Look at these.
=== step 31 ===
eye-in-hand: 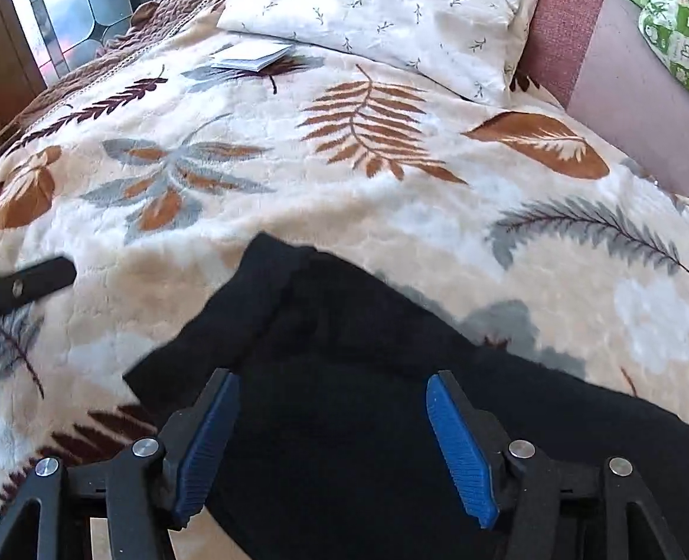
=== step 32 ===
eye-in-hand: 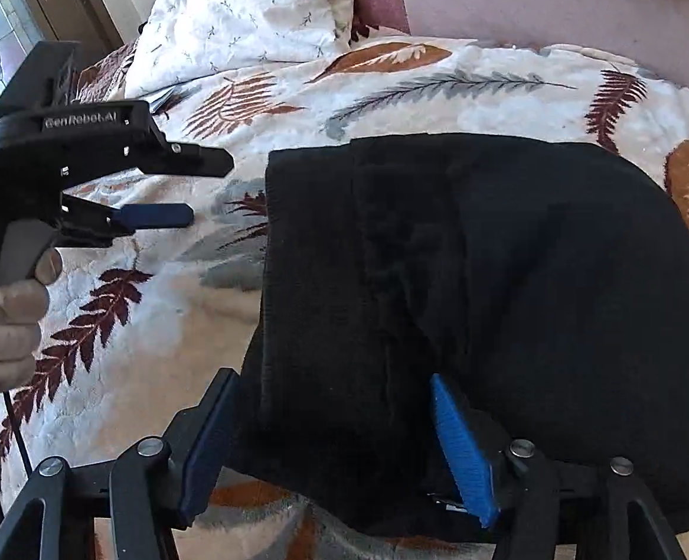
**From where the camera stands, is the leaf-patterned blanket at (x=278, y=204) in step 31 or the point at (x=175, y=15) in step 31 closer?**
the leaf-patterned blanket at (x=278, y=204) in step 31

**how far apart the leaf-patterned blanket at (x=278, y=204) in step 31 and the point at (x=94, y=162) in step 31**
18.9 cm

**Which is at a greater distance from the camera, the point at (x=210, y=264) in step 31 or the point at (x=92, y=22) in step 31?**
the point at (x=92, y=22) in step 31

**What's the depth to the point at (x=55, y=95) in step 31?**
35.4 cm

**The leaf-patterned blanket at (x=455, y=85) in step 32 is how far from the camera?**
30.2 cm

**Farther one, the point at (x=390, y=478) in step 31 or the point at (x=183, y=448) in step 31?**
the point at (x=390, y=478) in step 31

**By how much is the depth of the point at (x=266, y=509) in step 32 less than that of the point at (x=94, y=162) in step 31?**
13.4 cm

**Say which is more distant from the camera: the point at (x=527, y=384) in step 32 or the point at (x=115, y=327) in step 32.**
the point at (x=115, y=327) in step 32

